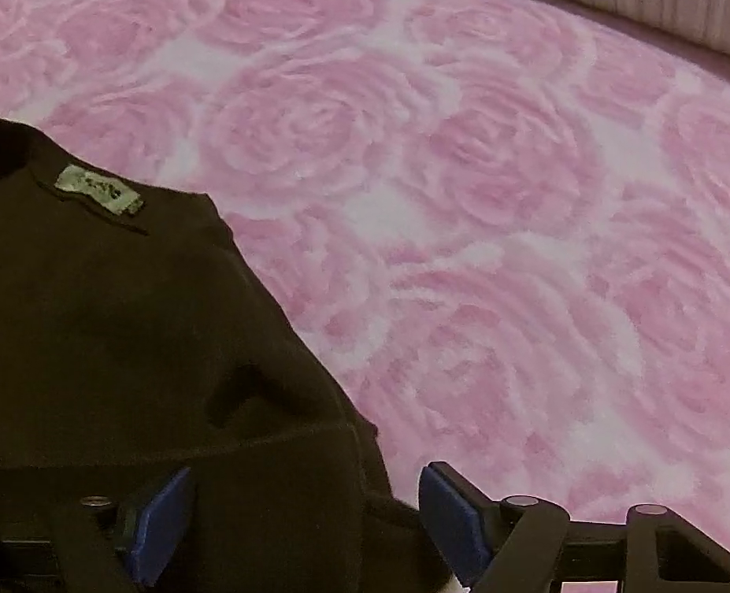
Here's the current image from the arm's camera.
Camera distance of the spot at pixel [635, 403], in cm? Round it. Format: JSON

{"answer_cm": 22}

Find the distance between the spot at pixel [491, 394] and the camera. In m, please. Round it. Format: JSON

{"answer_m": 0.22}

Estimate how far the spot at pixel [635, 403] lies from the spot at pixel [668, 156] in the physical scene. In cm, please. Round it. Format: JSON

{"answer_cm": 16}

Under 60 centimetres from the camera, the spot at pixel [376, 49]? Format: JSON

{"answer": true}

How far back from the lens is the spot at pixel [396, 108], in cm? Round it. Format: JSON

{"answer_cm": 32}

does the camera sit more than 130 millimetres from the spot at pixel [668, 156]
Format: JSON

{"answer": true}

